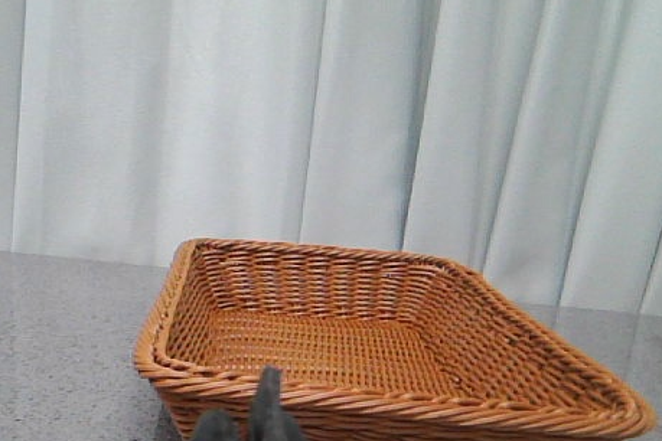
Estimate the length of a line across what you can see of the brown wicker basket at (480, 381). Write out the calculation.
Actual size ~ 23.8 cm
Edge pixels: (136, 349), (639, 397)
Apparent size = sqrt((639 - 136)**2 + (397 - 349)**2) = 505 px
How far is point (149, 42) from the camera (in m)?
0.73
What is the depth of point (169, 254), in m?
0.80
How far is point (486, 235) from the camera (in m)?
0.79
